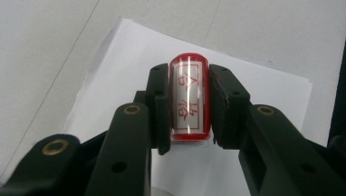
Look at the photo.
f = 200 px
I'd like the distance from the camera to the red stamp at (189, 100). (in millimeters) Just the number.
103
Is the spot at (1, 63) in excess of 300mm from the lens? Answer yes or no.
no
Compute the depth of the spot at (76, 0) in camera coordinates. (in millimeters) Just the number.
158
